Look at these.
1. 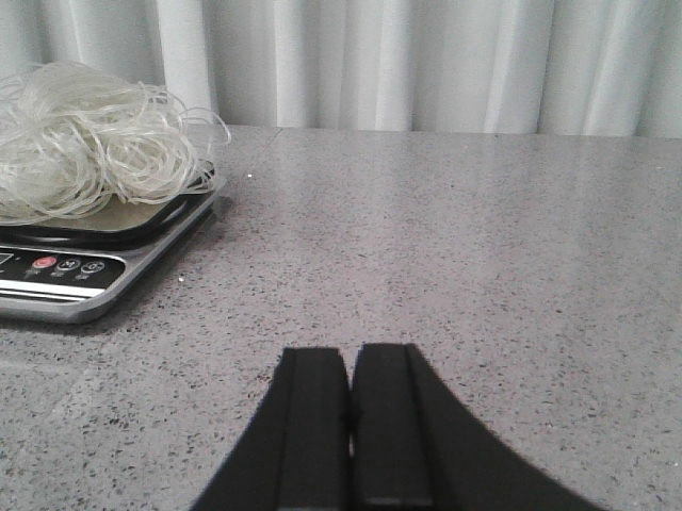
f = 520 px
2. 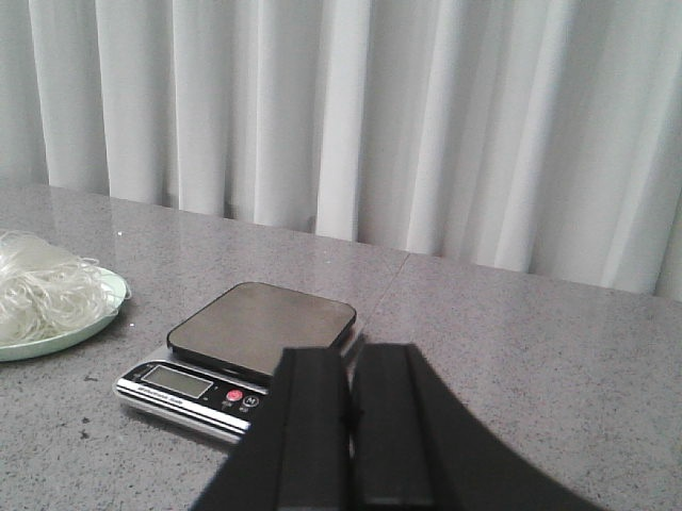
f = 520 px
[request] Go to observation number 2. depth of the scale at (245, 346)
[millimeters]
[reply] 450 millimetres, roughly.
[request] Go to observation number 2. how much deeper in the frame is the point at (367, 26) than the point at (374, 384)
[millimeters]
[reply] Around 615 millimetres, I think.
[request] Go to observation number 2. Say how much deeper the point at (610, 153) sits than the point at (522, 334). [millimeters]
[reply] Estimated 110 millimetres.
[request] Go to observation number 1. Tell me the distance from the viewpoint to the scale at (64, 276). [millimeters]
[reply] 287 millimetres.
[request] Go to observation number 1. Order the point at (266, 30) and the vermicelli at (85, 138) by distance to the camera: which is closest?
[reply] the vermicelli at (85, 138)
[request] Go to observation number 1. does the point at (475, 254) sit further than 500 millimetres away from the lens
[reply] no
